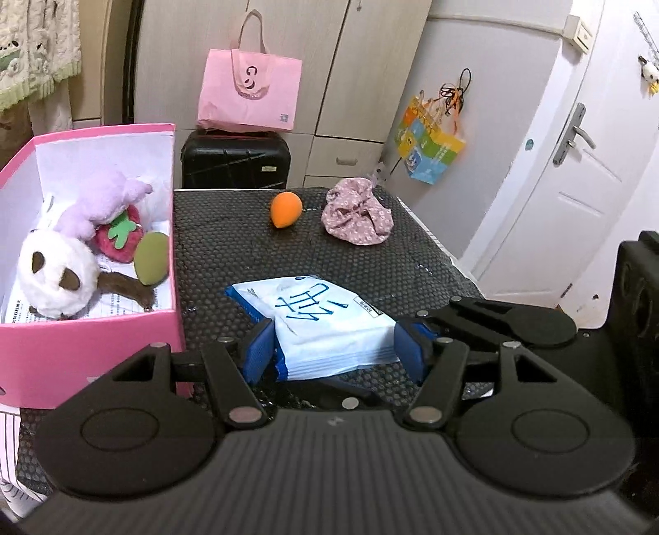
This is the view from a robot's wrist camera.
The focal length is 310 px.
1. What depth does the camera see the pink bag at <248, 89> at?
85.1 cm from the camera.
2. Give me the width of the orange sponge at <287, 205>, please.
I'd put it at 4.4 cm.
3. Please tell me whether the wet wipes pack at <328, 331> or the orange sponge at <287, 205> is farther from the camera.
That would be the orange sponge.
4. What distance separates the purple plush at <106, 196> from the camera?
Roughly 23.6 cm.
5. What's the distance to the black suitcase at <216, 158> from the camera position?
About 86.8 cm from the camera.
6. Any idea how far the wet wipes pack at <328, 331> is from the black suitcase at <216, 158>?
The distance is about 87.2 cm.
